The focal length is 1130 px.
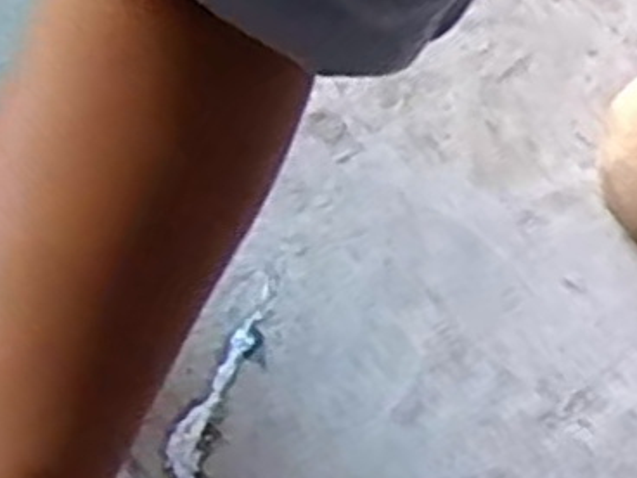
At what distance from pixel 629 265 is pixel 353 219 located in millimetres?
120

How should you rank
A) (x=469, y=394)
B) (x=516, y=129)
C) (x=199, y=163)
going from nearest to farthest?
1. (x=199, y=163)
2. (x=469, y=394)
3. (x=516, y=129)

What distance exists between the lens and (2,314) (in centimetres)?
26.1

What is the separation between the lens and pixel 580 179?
51.9 cm

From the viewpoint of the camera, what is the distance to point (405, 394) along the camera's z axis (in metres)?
0.476

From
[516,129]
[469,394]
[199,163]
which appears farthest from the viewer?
[516,129]

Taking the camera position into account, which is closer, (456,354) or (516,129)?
(456,354)

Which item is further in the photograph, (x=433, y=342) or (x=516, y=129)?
(x=516, y=129)

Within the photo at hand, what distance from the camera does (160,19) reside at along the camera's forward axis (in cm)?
27.3

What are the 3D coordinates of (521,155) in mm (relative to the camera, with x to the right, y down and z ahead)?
(93, -39, 527)

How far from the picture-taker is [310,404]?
469 millimetres

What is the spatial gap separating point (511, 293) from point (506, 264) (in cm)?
1.4

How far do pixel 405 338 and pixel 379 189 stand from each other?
0.229 feet

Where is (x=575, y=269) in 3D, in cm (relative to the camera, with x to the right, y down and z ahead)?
(11.1, 1.3, 49.9)

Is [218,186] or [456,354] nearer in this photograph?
[218,186]

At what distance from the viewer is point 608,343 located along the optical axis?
1.607ft

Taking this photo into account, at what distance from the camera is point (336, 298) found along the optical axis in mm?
488

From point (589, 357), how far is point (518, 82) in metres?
0.136

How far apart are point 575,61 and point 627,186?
3.34 inches

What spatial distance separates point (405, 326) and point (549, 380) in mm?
63

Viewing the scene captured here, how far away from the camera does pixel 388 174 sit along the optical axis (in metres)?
0.514

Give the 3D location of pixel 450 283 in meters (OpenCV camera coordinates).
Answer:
(0.057, 0.019, 0.496)

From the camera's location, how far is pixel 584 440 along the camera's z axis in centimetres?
47.4
